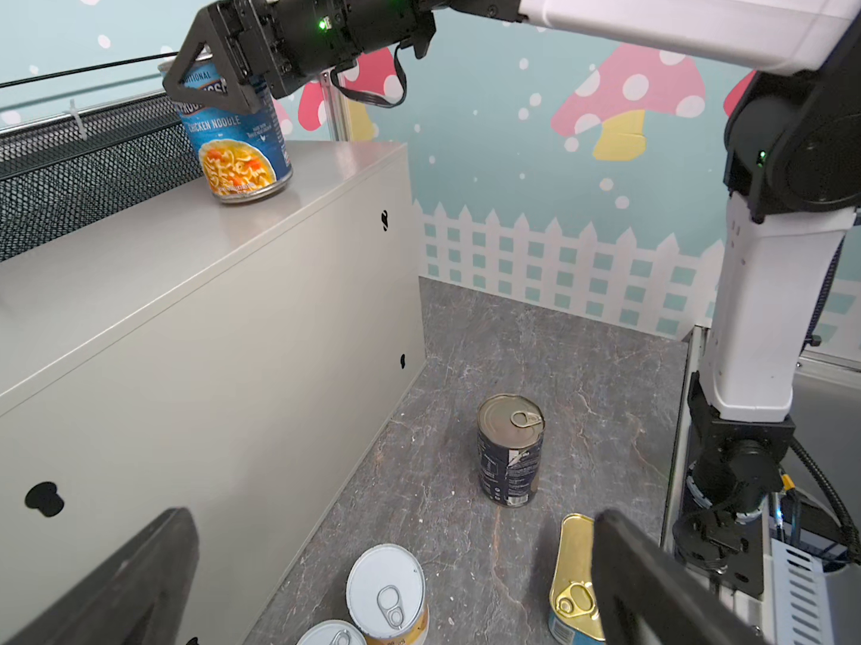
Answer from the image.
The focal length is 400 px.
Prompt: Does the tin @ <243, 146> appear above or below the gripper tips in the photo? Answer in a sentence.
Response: In the photo, the tin @ <243, 146> is above the gripper tips.

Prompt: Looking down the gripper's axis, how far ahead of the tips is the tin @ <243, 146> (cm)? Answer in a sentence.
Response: In the gripper's forward direction, the gap from the tips to the tin @ <243, 146> measures 31.8 cm.

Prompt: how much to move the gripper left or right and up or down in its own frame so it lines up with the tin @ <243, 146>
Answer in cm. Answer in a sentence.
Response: Aligning the claw with the tin @ <243, 146> in the gripper frame takes 12.5 cm left and 4.7 cm up.

